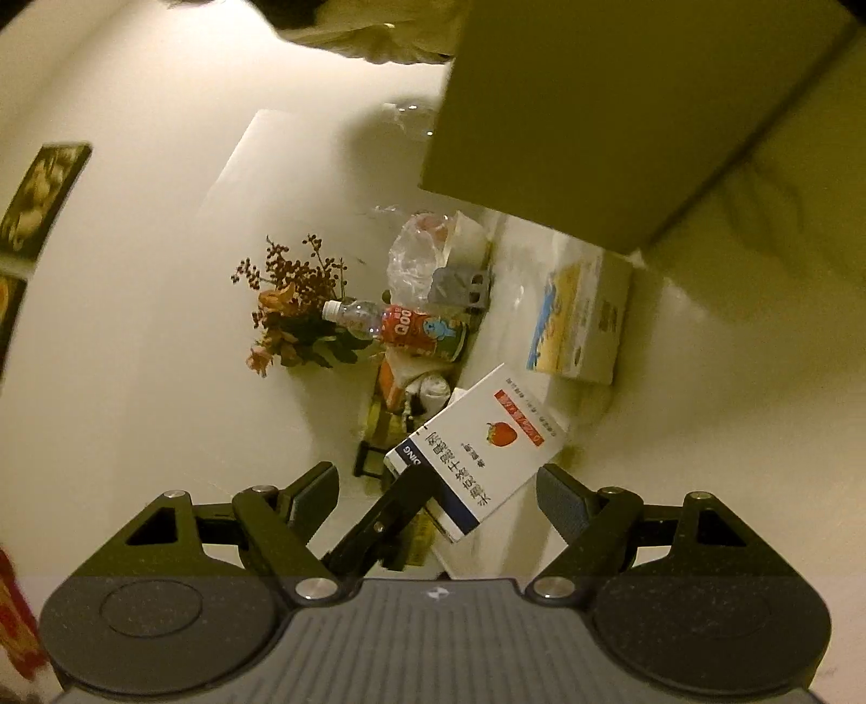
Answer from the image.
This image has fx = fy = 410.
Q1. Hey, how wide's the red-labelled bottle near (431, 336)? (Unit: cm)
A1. 5.4

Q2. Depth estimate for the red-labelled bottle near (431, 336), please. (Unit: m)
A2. 0.546

